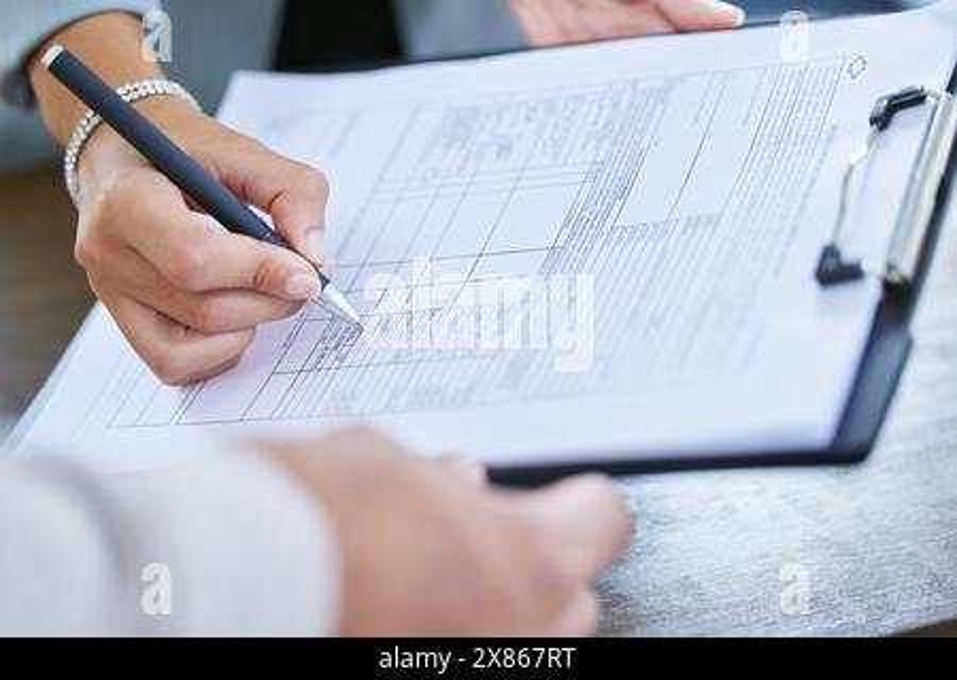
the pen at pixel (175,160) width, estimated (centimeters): 0.9
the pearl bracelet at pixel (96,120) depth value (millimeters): 704
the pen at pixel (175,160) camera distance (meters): 0.660
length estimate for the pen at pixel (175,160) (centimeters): 14.3
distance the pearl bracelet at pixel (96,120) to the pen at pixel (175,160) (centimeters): 6.0
